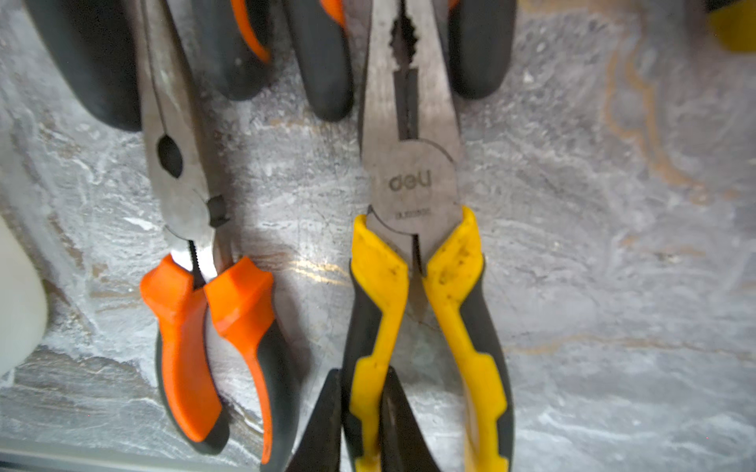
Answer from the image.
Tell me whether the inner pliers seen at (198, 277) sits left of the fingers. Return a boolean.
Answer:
true
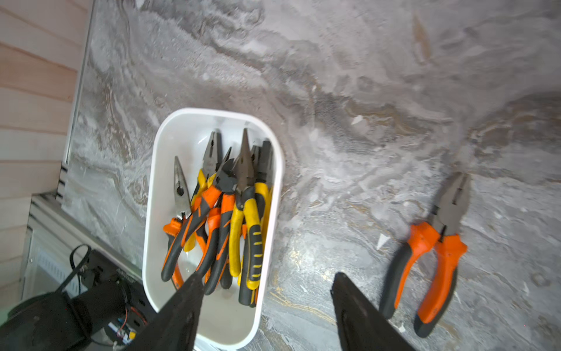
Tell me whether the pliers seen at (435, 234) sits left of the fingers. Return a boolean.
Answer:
false
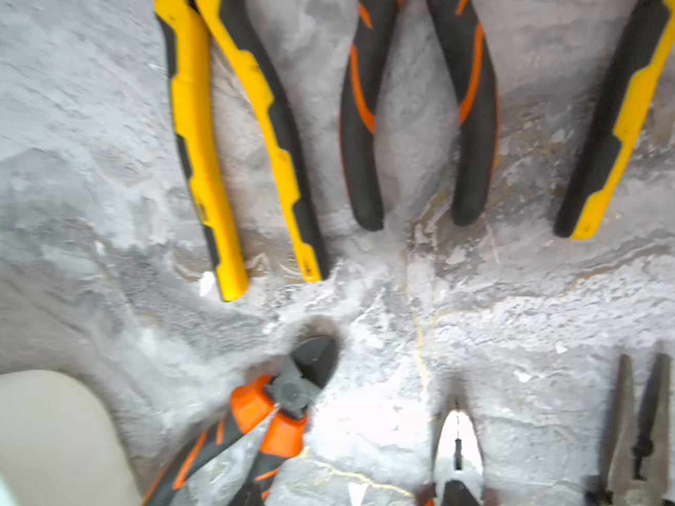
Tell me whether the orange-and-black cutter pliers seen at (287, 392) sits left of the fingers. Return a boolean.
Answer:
true
